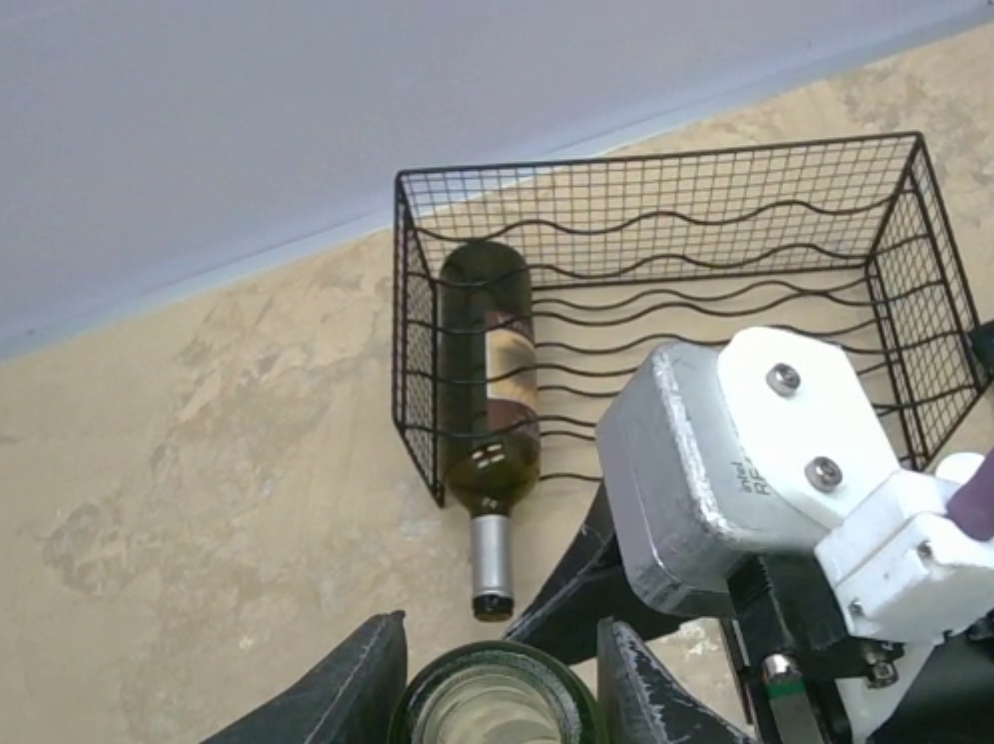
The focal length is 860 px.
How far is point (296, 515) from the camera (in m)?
0.663
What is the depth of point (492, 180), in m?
0.785
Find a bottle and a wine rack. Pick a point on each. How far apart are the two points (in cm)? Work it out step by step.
Bottle: at (484, 364), depth ≈ 61.2 cm
Wine rack: at (685, 248), depth ≈ 74.2 cm
Offset in the image plane ≈ 20.3 cm
Depth offset = 74.2 - 61.2 = 13.0 cm
Straight-line distance = √(offset in the image plane² + depth offset²) = √(20.3² + 13.0²) = 24.1 cm
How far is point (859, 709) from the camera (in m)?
0.163
